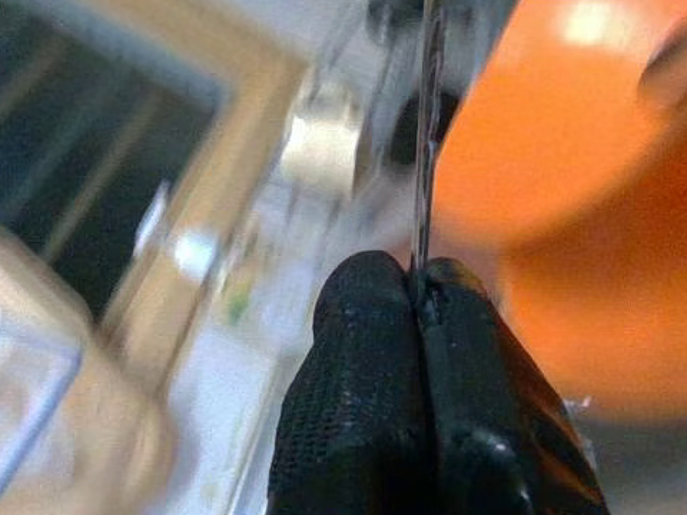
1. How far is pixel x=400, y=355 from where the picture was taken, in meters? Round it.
0.07 m.
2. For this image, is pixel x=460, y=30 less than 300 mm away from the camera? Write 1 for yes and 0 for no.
0
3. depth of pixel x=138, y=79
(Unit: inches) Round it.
27 in.
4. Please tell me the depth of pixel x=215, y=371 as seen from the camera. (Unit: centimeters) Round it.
49 cm.
